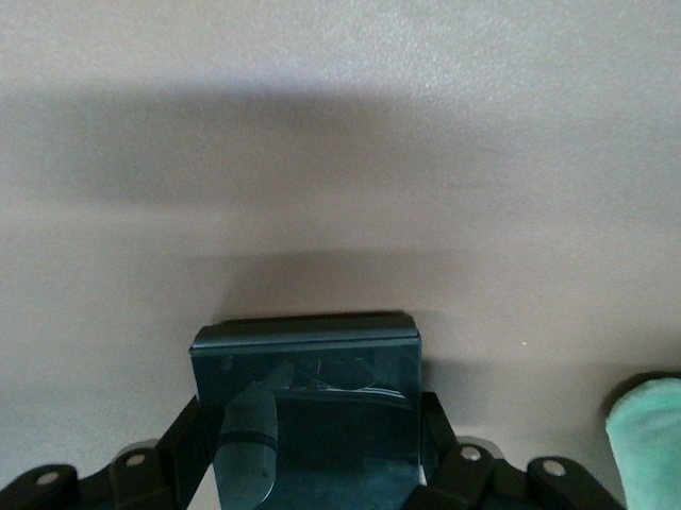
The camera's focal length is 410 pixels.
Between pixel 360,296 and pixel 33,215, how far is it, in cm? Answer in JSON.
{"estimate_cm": 10.5}

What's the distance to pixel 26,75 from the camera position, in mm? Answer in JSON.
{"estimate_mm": 113}

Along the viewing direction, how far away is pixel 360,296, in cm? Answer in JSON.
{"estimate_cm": 13.7}

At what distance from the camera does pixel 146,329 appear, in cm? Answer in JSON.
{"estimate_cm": 14.1}

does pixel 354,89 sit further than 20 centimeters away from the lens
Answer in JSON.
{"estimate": false}

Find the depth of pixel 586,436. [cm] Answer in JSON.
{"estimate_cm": 15.7}

